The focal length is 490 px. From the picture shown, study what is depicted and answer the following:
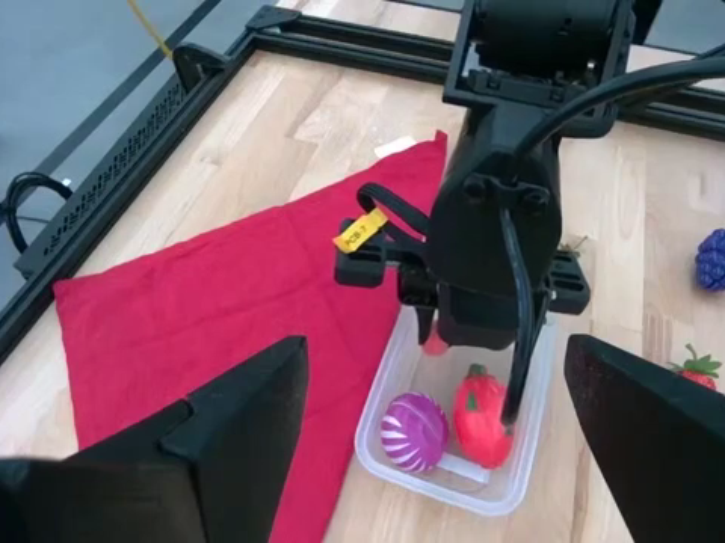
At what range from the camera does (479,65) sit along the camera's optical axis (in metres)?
0.24

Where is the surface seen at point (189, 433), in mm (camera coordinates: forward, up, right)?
(65, -21, -22)

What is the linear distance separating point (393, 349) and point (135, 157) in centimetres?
36.1

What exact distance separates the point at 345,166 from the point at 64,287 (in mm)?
305

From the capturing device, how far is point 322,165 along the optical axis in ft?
1.86

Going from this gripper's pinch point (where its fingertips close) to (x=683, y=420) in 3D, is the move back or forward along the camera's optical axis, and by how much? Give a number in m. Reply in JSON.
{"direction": "back", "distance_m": 0.043}

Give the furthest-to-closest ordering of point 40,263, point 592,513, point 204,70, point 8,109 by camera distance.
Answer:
point 8,109 → point 204,70 → point 40,263 → point 592,513

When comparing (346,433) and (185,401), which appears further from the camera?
(346,433)

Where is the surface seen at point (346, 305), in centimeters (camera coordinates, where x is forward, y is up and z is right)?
(45.7, -3.2, -1.4)

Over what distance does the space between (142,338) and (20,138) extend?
194.1cm

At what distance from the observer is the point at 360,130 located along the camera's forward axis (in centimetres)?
59.8

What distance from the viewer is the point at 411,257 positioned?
335mm

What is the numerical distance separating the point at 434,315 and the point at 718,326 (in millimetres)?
279

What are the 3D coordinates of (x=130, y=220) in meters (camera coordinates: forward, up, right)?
(0.527, 0.053, -0.241)

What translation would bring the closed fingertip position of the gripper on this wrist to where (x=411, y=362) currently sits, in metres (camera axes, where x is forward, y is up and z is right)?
(0.315, -0.059, 0.025)

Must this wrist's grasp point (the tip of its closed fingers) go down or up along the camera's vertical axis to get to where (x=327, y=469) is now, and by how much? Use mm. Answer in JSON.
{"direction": "down", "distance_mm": 132}

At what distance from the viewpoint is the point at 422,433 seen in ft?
1.13

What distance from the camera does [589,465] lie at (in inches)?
14.51

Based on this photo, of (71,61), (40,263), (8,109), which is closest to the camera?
(40,263)

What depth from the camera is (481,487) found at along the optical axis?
35.9 cm

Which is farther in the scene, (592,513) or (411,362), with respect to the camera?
(411,362)

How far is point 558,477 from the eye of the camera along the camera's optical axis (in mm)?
365

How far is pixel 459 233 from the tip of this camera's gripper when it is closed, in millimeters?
114

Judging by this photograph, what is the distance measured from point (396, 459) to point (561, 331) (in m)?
0.20

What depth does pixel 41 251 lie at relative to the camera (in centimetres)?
54.0

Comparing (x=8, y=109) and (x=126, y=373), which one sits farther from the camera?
(x=8, y=109)

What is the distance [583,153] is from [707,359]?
0.29m
